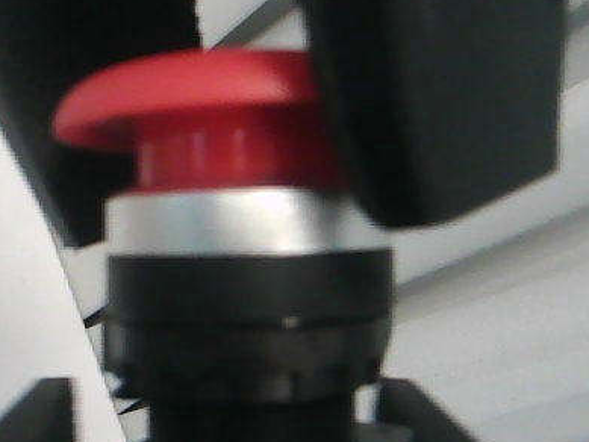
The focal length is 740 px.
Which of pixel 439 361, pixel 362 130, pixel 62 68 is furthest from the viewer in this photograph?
pixel 439 361

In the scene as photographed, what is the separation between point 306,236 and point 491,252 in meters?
0.42

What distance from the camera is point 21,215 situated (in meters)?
0.61

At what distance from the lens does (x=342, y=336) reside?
0.08 metres

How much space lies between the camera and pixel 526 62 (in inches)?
2.63

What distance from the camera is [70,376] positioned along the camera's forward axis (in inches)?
23.03

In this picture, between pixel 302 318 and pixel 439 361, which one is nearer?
pixel 302 318

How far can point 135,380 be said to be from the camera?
78 millimetres

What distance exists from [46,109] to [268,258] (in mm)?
34

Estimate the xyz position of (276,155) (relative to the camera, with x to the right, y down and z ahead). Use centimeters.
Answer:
(-0.2, -0.6, 7.4)

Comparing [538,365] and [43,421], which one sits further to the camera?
[538,365]

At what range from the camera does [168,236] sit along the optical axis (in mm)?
74

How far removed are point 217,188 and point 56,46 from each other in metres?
0.03

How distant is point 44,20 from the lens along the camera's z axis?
0.09 m

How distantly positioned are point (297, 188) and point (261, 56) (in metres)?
0.01

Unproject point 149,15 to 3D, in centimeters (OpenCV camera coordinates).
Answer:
(-1.9, -2.6, 9.5)

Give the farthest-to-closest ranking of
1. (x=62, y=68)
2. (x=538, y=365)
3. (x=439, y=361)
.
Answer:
(x=439, y=361), (x=538, y=365), (x=62, y=68)

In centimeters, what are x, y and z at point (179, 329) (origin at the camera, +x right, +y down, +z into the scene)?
(-1.2, 1.1, 7.5)

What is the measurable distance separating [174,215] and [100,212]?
0.076 ft

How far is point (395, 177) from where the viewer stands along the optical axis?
64mm

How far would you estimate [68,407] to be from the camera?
0.10m

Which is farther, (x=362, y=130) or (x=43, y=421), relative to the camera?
(x=43, y=421)
